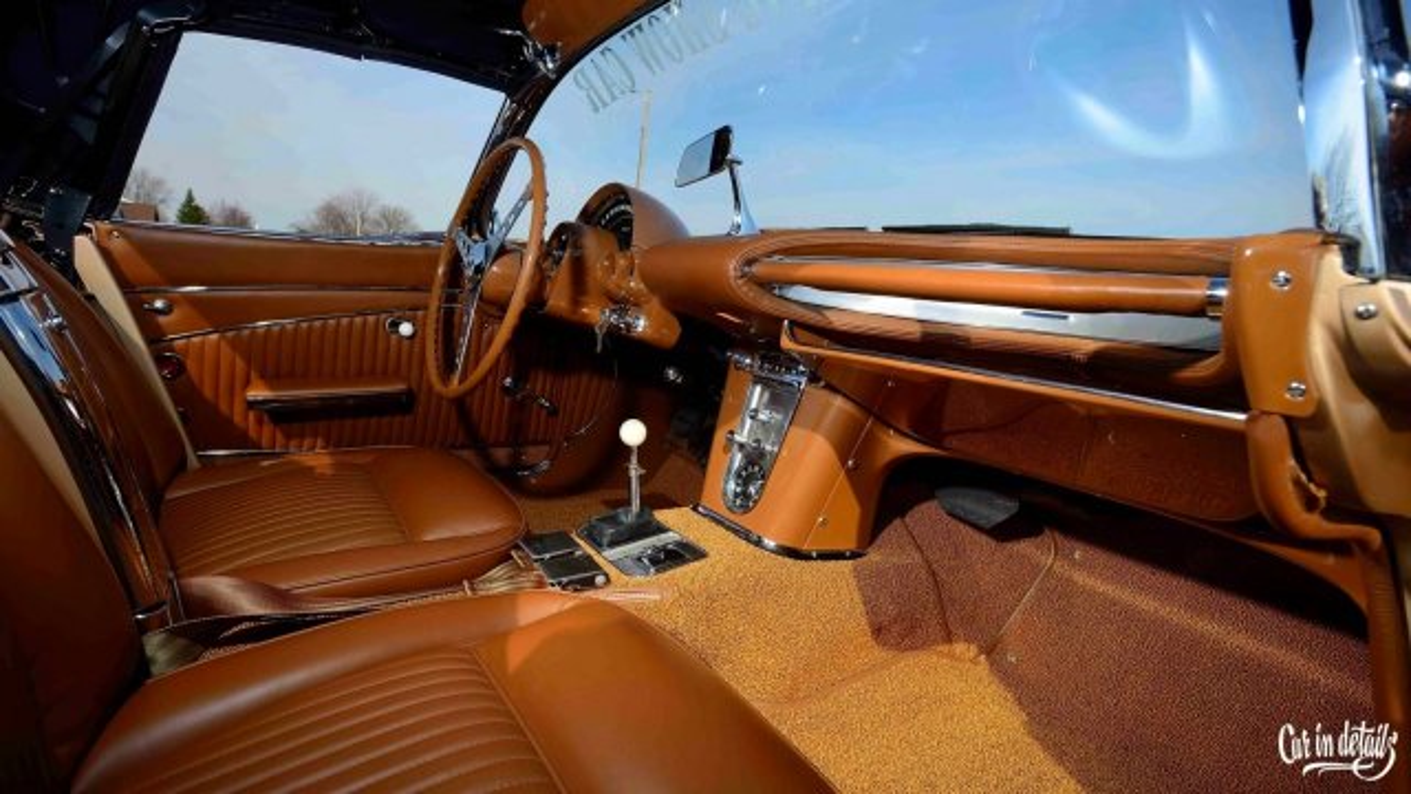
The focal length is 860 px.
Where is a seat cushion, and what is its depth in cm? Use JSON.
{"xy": [342, 521], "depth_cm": 117.8}
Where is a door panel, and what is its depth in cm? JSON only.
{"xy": [329, 342], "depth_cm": 173.0}
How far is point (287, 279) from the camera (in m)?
1.700
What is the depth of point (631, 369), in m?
2.038
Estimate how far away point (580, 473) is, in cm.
205.6
